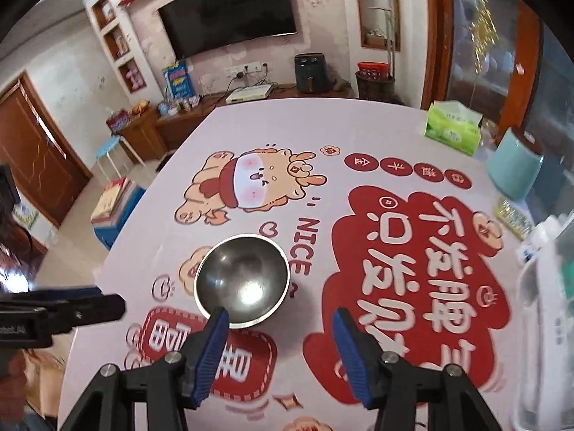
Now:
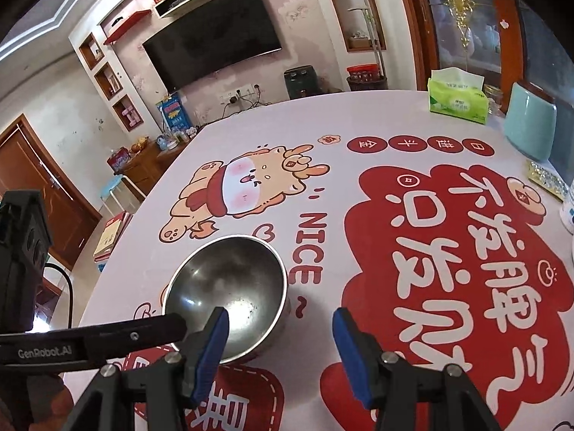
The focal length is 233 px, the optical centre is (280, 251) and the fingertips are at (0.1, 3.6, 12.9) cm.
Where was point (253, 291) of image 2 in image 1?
[262, 278]
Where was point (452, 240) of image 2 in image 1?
[411, 258]
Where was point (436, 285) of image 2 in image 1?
[391, 289]
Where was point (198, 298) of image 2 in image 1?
[220, 279]
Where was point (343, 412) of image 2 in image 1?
[318, 368]
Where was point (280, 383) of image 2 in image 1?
[275, 342]
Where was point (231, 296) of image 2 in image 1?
[246, 280]
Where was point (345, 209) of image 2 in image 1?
[334, 219]
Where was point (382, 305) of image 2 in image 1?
[350, 296]
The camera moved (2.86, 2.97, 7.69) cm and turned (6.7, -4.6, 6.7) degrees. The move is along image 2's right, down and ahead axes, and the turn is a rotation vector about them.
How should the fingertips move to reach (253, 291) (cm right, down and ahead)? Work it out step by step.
Match in image 1: (262, 278)
Lens distortion: small
Without the rotation = (262, 278) rotated by (-6.7, 4.6, -6.7) degrees = (285, 307)
Shift in x = 285 − 253 = 32 px
Pixels from centre = 285 − 280 = 5 px
Depth = (focal length × move right − pixels from centre × move ahead) / shift = (233 × 2.86 − 5 × 7.69) / 32 = (666.38 − 38.45) / 32 = 627.93 / 32 = 19.6 cm
Right of the camera = (x − centre x) × depth / focal length = (253 − 280) × 19.6 / 233 = -2.3 cm
Down from the camera = (y − centre y) × depth / focal length = (291 − 251) × 19.6 / 233 = 3.4 cm
Offset = (right, down, depth) − fingertips = (-2.3, 3.4, 19.6) − (0.1, 3.6, 12.9) = (-2.4, -0.2, 6.7) cm
If I closed now, would that point be between the fingertips? no
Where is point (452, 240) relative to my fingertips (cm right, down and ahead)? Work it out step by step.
Match in image 1: (411, 258)
Lens distortion: large, but it has little effect on this depth
Without the rotation = (411, 258) rotated by (-6.7, 4.6, -6.7) degrees = (439, 269)
Shift in y = 269 − 240 = 29 px
Pixels from centre = 269 − 251 = 18 px
Depth = (focal length × move down − pixels from centre × move ahead) / shift = (233 × 2.97 − 18 × 7.69) / 29 = (692.01 − 138.42) / 29 = 553.59 / 29 = 19.1 cm
Right of the camera ≈ 17.6 cm
Down from the camera ≈ -1.1 cm
Offset = (right, down, depth) − fingertips = (17.6, -1.1, 19.1) − (0.1, 3.6, 12.9) = (17.5, -4.7, 6.2) cm
If I closed now, would that point be between the fingertips? no
